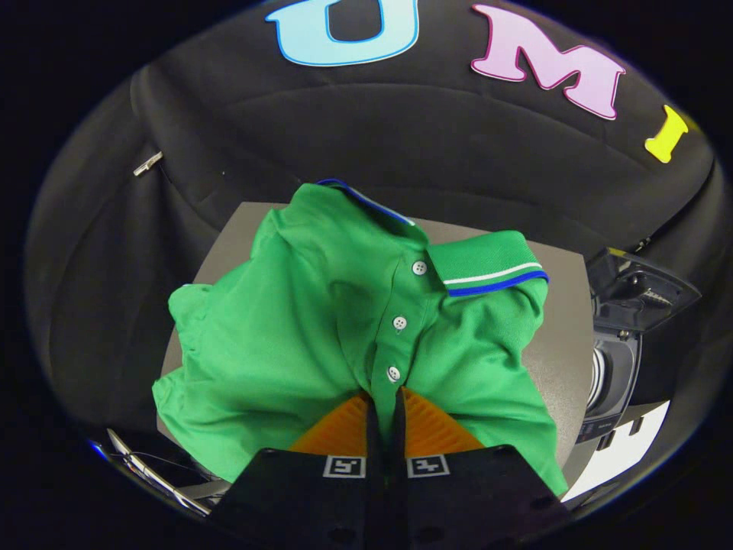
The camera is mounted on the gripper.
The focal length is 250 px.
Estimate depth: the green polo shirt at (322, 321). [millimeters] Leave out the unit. 152
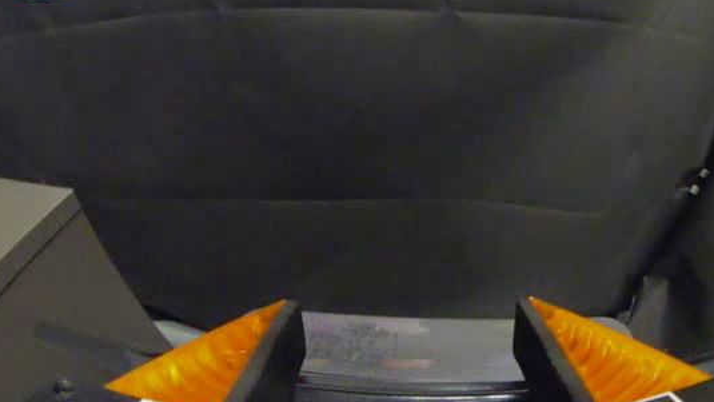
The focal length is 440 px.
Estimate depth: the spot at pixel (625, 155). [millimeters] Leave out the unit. 641
